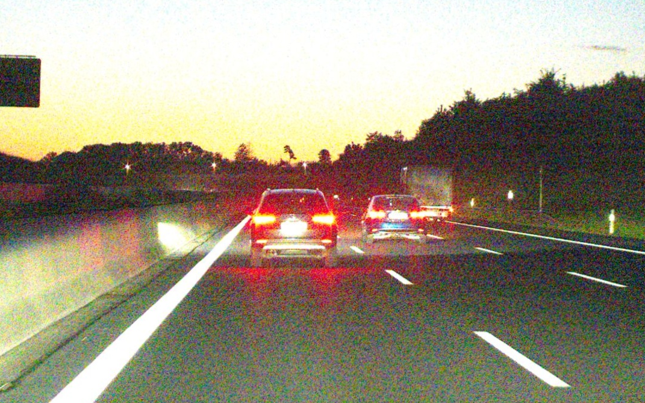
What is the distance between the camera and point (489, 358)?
18953mm

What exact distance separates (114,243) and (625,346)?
1300 cm

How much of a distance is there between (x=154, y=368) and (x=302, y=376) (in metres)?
1.35

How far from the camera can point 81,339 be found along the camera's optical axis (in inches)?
833

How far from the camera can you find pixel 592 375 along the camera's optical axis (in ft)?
55.9

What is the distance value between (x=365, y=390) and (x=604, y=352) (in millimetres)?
4550

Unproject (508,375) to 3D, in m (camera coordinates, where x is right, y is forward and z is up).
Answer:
(1.54, 17.13, -1.44)

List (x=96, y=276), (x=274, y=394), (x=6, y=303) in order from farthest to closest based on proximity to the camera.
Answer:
(x=96, y=276) → (x=6, y=303) → (x=274, y=394)

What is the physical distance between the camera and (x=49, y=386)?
1576 cm

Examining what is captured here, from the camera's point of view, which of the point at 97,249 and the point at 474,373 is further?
the point at 97,249

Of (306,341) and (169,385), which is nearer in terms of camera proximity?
(169,385)

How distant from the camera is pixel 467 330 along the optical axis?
22567mm

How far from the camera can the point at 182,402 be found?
14980 mm

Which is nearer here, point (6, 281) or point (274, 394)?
point (274, 394)

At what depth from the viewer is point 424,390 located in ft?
51.8

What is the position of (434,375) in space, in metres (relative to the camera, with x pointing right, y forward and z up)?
(0.93, 17.12, -1.43)

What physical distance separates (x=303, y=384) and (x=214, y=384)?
2.36 feet

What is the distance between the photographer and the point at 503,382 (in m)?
16.6

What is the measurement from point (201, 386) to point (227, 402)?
125cm

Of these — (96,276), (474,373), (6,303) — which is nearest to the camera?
(474,373)

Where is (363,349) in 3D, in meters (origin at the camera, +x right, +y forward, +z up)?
(0.40, 19.89, -1.42)

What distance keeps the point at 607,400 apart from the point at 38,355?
625 cm

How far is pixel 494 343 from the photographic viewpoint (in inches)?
806
